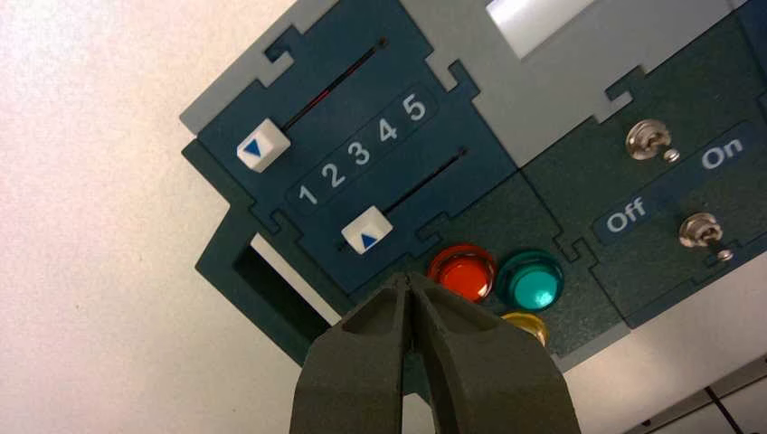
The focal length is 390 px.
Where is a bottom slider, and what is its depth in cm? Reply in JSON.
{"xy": [366, 231], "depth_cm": 16.5}
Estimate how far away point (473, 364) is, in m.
0.075
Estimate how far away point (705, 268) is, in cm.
18.7
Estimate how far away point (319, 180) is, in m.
0.172
